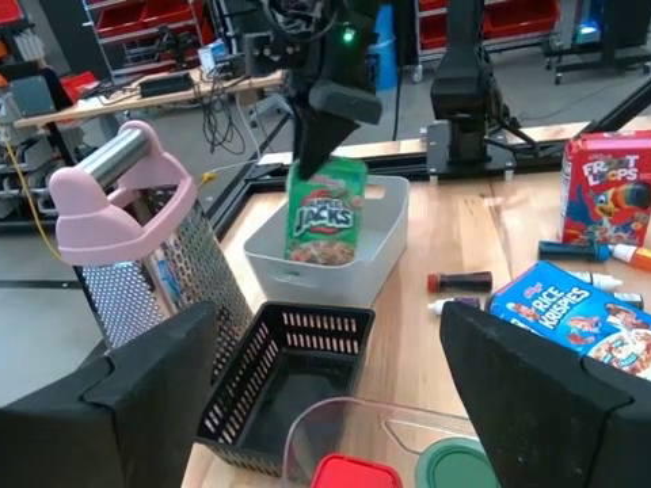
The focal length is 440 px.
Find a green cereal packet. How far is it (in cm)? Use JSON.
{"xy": [327, 210], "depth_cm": 44.4}
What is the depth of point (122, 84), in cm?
246.4
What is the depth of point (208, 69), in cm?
219.9
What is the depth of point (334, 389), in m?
0.396
